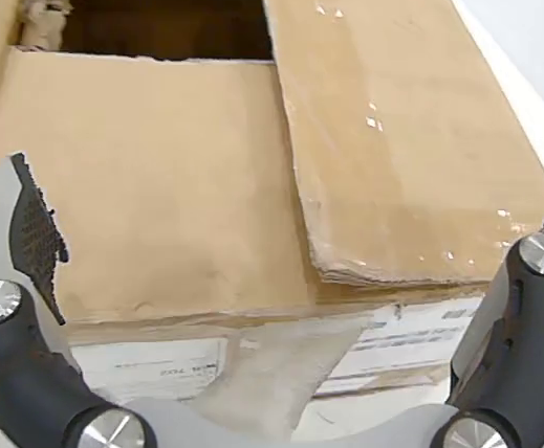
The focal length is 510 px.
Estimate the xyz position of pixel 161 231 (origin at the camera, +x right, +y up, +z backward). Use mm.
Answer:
(-43, -3, -191)

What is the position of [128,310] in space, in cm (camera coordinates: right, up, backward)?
(-4.9, -2.7, -17.8)

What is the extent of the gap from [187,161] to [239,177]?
0.022 m

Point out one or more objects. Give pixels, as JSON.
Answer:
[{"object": "white label", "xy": [162, 358]}]

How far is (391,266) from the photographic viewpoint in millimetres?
178

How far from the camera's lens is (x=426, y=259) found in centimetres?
18.1

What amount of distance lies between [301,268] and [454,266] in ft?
0.180

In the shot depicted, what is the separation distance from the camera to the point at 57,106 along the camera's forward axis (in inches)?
8.25

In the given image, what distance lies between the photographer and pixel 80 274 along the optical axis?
0.180m

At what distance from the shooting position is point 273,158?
0.212 meters

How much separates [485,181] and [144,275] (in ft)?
0.447

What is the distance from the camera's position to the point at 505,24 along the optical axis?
1.630 m

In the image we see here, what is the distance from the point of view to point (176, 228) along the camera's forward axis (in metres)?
0.192

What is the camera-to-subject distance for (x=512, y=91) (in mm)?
469

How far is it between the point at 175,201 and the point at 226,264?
3.2 centimetres
